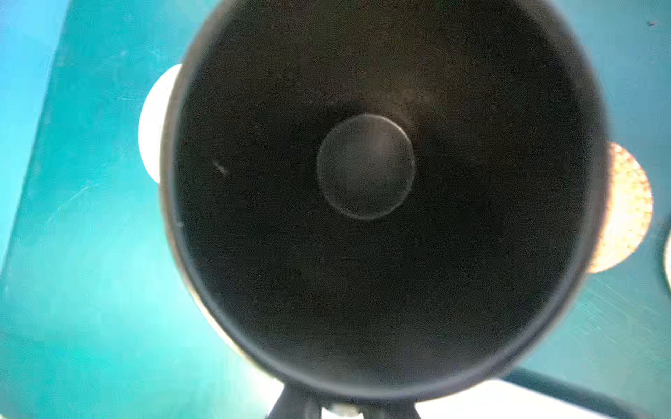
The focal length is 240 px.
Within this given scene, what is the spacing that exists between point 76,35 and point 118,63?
0.287ft

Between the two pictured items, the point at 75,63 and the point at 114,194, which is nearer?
the point at 114,194

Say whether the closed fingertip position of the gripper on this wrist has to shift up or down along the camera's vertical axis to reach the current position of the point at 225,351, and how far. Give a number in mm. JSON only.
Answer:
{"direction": "down", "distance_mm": 106}

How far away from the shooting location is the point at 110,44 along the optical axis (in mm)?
302

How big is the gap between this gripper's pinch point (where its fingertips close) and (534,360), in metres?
0.20

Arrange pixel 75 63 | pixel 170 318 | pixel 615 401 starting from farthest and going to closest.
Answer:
1. pixel 75 63
2. pixel 170 318
3. pixel 615 401

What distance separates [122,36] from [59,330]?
1.161ft

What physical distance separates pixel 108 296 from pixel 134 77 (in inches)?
9.92

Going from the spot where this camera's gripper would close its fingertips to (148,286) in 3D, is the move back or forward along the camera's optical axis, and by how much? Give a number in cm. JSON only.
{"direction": "forward", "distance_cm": 17.6}

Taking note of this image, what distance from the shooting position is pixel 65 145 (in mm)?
308

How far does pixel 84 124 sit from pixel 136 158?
0.10m

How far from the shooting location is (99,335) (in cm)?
28.0

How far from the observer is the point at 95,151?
0.975 feet

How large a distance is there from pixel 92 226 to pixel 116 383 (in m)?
0.18

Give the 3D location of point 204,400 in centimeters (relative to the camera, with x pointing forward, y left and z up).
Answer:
(24.8, 13.9, -20.5)

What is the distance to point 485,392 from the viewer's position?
19.6 centimetres

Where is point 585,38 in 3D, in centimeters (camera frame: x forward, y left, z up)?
(19.8, -21.0, 12.1)

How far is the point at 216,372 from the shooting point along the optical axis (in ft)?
0.81

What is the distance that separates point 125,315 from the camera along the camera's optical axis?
10.79 inches

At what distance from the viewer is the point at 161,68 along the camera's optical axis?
28.3cm

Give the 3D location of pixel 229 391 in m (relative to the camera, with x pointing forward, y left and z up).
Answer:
(0.243, 0.111, -0.192)

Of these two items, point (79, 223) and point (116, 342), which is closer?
point (116, 342)

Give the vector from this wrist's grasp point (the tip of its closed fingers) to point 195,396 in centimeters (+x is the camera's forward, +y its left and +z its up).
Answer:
(15.6, 14.9, -15.2)

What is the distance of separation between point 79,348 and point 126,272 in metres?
0.11

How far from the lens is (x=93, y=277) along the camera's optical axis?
0.941ft

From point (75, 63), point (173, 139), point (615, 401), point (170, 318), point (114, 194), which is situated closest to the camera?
point (173, 139)

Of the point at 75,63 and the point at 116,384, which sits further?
the point at 75,63
